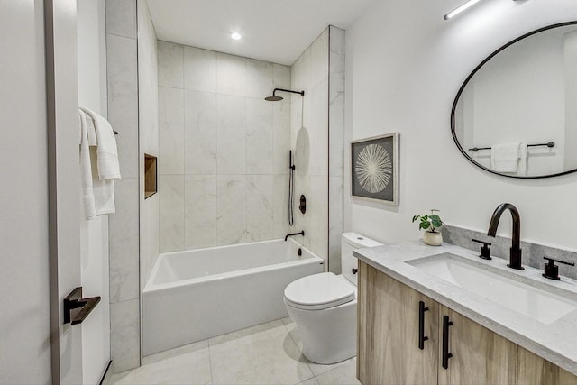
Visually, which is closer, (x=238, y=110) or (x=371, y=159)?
(x=371, y=159)

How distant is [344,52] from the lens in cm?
236

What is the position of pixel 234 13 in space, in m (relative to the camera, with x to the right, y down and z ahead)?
(-0.46, -1.53, 2.12)

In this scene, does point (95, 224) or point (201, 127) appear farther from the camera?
point (201, 127)

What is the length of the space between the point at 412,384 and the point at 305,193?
201cm

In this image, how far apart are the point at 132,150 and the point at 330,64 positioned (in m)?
1.82

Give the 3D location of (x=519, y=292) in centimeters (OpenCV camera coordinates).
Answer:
(96, 42, 103)

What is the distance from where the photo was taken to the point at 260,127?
9.91 feet

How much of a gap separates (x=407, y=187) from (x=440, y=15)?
1.06 metres

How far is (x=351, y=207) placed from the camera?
7.63 feet

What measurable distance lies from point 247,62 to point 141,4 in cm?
128

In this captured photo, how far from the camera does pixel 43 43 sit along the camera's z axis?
20.8 inches

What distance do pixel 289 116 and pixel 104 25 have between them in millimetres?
1992

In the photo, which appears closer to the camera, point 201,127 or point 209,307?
point 209,307

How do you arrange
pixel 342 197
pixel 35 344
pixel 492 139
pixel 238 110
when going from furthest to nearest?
pixel 238 110, pixel 342 197, pixel 492 139, pixel 35 344

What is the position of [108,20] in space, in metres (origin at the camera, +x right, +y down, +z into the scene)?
(-1.16, -1.11, 1.60)

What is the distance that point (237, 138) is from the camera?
292cm

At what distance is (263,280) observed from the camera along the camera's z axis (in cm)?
221

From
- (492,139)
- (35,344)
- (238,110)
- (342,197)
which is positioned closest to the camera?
(35,344)

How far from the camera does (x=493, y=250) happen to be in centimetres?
125

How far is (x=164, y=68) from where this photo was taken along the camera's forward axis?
2582mm

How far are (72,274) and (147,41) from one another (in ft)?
6.84

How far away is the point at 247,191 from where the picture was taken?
3.01 m
